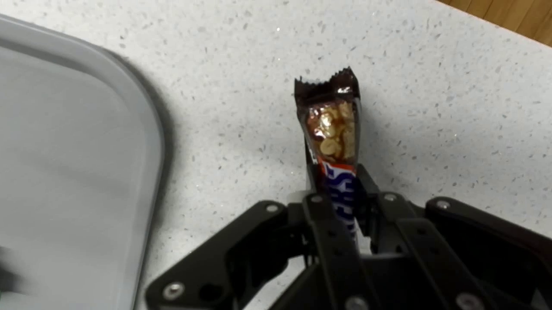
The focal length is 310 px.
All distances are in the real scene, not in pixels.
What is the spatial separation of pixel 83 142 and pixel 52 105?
0.090ft

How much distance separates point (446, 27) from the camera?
17.3cm

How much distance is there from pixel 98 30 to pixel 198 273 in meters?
0.15

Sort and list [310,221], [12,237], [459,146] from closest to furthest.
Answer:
[310,221] < [459,146] < [12,237]

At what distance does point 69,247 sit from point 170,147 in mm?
112

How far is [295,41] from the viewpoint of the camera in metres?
0.18

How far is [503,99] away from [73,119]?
0.26 m

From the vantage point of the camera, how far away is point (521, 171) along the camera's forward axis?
20.4 centimetres

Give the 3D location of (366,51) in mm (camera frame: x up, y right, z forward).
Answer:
(57, 49, 178)

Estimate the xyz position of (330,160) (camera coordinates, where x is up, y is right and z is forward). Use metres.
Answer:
(-0.004, 0.024, 0.148)

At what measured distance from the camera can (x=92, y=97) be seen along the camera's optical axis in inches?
7.36

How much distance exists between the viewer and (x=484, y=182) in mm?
207

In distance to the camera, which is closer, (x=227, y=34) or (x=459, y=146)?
(x=227, y=34)

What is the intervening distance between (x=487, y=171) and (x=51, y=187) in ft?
0.94

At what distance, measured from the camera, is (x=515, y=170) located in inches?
8.02

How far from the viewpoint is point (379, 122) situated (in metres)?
0.19

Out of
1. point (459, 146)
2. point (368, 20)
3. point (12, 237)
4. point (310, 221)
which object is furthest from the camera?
point (12, 237)

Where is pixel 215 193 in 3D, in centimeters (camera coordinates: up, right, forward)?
(-2.9, -4.3, 21.2)

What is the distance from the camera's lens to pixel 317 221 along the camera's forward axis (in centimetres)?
10.5

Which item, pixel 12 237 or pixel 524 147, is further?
pixel 12 237

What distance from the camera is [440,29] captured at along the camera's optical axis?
173 millimetres

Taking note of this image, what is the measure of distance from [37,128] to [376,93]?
207mm

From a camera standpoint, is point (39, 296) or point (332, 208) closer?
point (332, 208)
